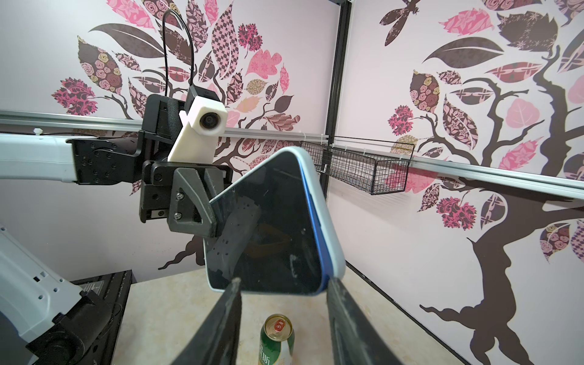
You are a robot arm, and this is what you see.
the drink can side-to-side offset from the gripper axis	Left 1 cm
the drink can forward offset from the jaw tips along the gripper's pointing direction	15 cm
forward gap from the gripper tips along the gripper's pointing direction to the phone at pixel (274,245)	3 cm
